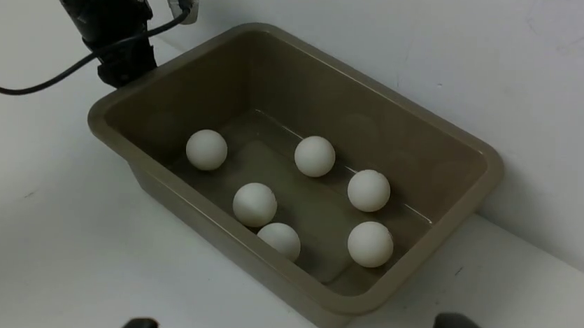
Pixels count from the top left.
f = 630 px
(1) So how far away from us is the spot at pixel x=154, y=69 in this picture? Roughly is fine. Use a full sentence.
Solution: The distance from the camera to the spot at pixel x=154, y=69 is 61 cm.
(2) Give me the depth of the spot at pixel x=167, y=279. Roughly is fine. Use a full sentence.
Solution: The range from the camera to the spot at pixel x=167, y=279 is 54 cm.
(3) Camera-to-spot at pixel x=208, y=103 range? Roughly is fine. Use a full sentence.
Solution: Along the camera's viewing axis, the spot at pixel x=208, y=103 is 67 cm out.
(4) Depth reading at the spot at pixel x=403, y=93? Roughly is fine. Use a full sentence.
Solution: Relative to the camera, the spot at pixel x=403, y=93 sits at a depth of 62 cm.
(5) Depth reading at the spot at pixel x=208, y=261? Roughly is fine. Use a full sentence.
Solution: The spot at pixel x=208, y=261 has a depth from the camera of 56 cm.
(6) I need to know if the spot at pixel x=124, y=197 is closer than 27 cm to the camera. Write 1 for yes and 0 for no.
Solution: 0
